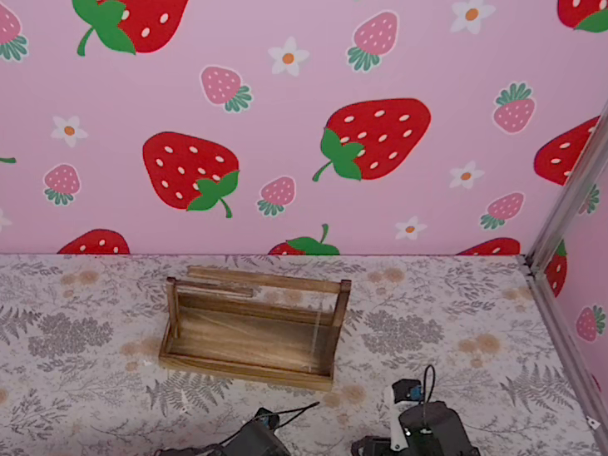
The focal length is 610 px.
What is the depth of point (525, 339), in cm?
111.3
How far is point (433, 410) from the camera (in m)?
0.702
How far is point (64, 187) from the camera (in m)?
1.149
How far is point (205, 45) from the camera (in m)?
0.949
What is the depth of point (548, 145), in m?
1.079
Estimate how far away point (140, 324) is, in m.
1.139
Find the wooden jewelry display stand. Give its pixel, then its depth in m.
(222, 320), 1.136 m
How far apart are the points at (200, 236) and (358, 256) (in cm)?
32.6
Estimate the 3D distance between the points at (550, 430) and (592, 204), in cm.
43.2
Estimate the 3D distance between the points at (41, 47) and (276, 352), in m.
0.634
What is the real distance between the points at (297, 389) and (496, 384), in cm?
34.4
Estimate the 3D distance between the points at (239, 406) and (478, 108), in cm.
64.4
